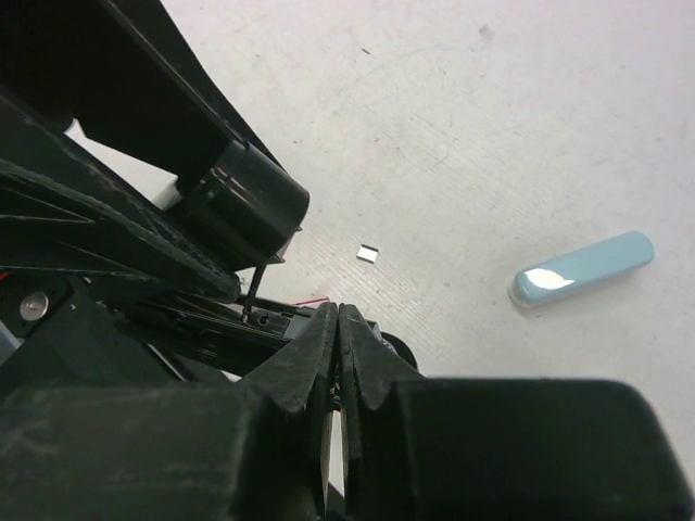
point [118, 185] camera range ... 0.093 metres.
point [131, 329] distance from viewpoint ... 0.205 metres.
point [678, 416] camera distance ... 0.330 metres.
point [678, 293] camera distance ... 0.356 metres.
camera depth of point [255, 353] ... 0.188 metres.
